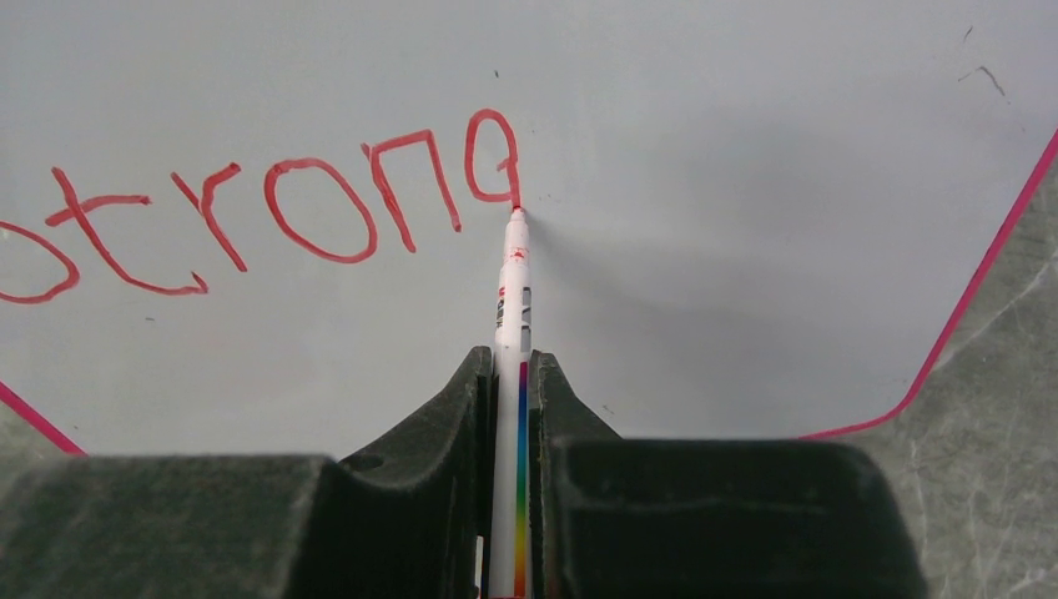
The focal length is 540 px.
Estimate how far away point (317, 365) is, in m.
0.221
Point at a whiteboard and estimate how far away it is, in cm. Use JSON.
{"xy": [780, 150], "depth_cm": 18.9}
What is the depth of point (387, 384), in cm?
23.5
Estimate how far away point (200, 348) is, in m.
0.208
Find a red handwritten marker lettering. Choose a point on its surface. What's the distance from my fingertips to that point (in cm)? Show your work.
Where the fingertips would meet: at (517, 365), depth ~ 14.9 cm
Red handwritten marker lettering: at (310, 162), depth ~ 16.8 cm
Ahead = object depth - fingertip depth = 16.8 - 14.9 = 1.9 cm
Right of the fingertips ~ -6.5 cm
Down from the fingertips ~ -6.0 cm
Straight-line distance = sqrt(ahead**2 + right**2 + down**2) = sqrt(1.9**2 + (-6.5)**2 + (-6.0)**2) = 9.0 cm
